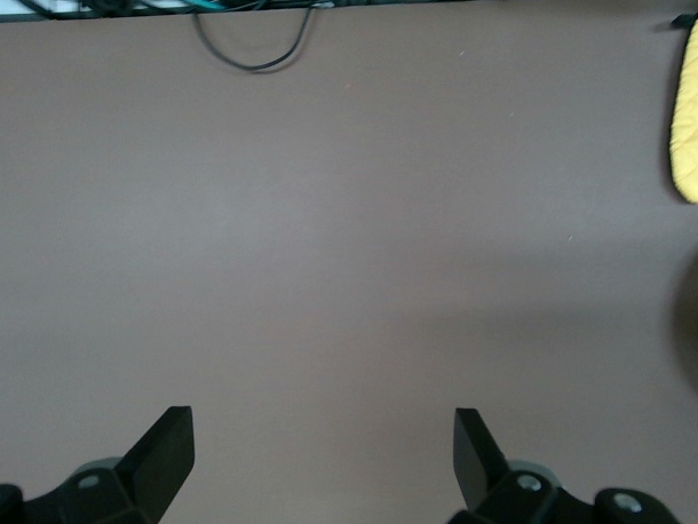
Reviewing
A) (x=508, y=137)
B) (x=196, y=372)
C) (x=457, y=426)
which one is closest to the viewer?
(x=457, y=426)

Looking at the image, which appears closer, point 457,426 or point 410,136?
point 457,426

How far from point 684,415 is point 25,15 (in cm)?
104.2

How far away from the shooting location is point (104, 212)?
0.613m

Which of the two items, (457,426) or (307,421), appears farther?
(307,421)

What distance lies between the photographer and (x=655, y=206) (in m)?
0.578

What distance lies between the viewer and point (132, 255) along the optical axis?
614mm

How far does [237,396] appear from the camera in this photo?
617mm

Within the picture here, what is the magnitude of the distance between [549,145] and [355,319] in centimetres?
34.5

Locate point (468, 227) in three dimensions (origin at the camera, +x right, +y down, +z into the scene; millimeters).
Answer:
(159, -46, 589)

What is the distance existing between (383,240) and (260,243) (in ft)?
0.549

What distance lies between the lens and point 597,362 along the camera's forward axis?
0.592 meters

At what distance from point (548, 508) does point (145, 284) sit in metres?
0.613

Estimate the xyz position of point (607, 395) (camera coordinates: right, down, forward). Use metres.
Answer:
(0.351, 0.181, 0.594)

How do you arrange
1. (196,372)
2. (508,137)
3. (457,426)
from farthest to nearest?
(196,372)
(508,137)
(457,426)

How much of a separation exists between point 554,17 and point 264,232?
1.544 ft

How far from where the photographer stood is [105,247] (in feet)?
2.019

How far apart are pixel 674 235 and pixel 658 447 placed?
29.0 centimetres

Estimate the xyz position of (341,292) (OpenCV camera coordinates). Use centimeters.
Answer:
(-1.0, 4.1, 60.1)

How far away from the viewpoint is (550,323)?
23.29 inches

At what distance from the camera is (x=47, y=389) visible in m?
0.631

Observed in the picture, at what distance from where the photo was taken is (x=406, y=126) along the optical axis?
1.924 ft
